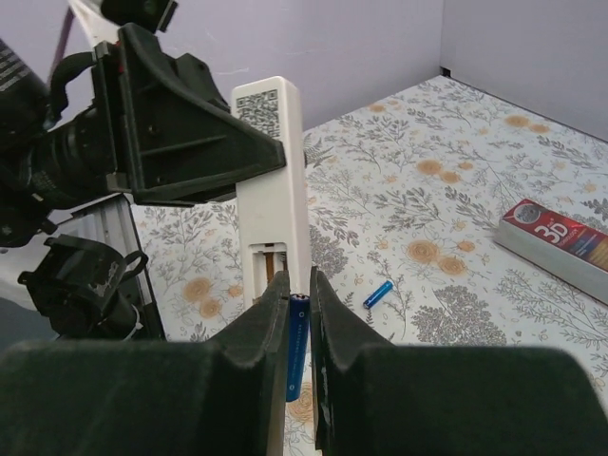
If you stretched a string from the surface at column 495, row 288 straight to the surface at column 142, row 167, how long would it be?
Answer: 15.6 inches
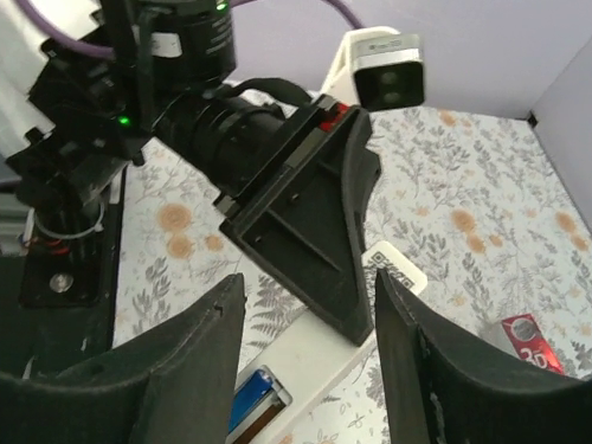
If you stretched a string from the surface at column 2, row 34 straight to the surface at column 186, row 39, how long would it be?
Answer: 5.4 inches
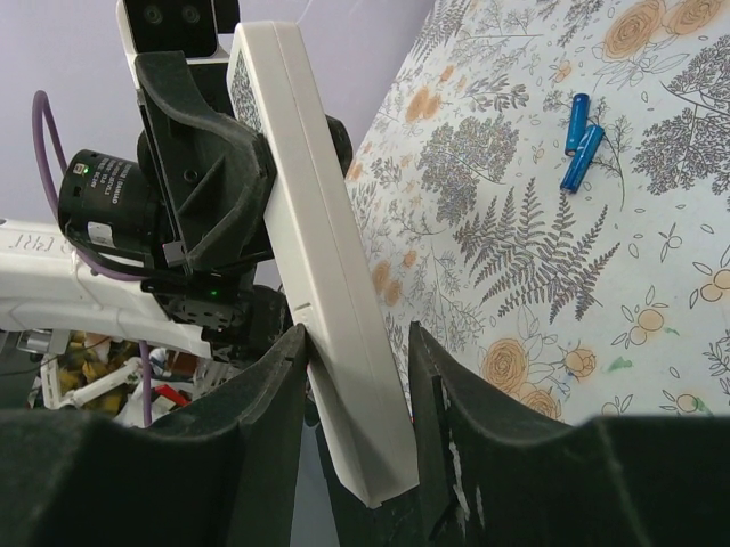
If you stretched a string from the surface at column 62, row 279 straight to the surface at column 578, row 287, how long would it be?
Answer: 14.5 inches
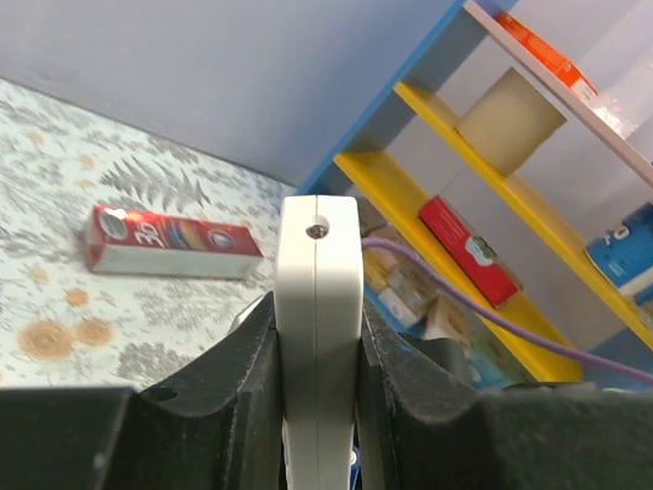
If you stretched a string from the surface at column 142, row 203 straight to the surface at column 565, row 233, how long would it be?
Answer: 22.3 inches
